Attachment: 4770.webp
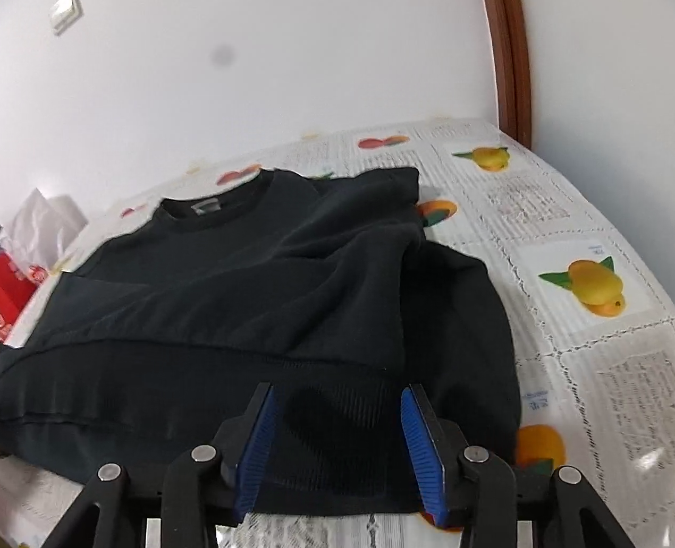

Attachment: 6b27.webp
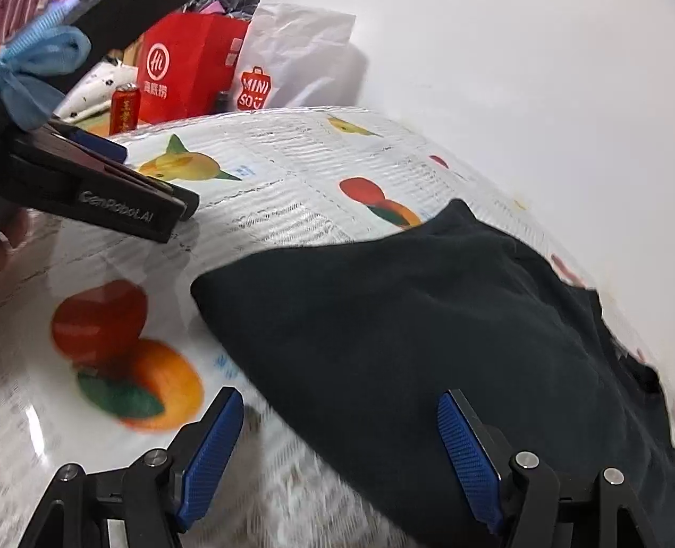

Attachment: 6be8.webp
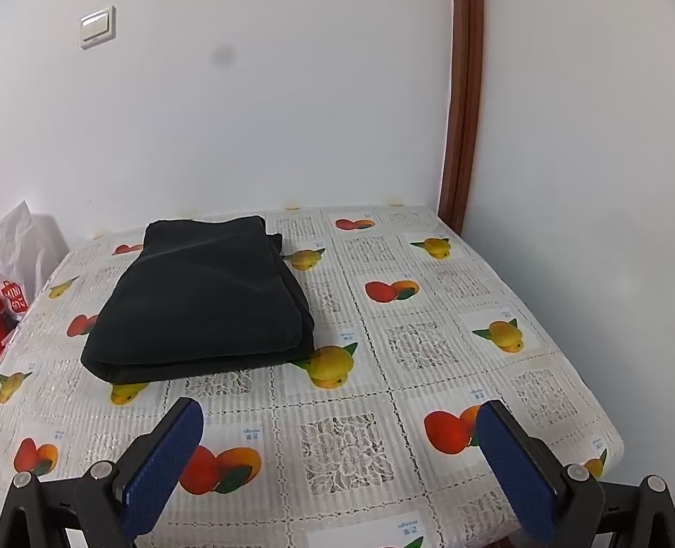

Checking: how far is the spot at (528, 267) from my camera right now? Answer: Depth: 540 millimeters.
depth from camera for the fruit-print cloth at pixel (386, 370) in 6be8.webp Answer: 338 millimeters, roughly.
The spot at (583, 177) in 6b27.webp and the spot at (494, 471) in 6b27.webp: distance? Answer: Roughly 570 millimeters in a straight line.
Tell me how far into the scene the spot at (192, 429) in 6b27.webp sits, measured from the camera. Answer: Roughly 80 millimeters from the viewpoint.
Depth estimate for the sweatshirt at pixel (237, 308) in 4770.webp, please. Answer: About 163 millimeters.
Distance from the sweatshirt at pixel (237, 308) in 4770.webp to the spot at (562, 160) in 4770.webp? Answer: Close to 556 millimeters.
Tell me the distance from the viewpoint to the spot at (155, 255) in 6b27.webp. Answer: Depth: 155 millimeters.
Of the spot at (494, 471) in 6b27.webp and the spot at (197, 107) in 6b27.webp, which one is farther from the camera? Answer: The spot at (197, 107) in 6b27.webp is the farther one.
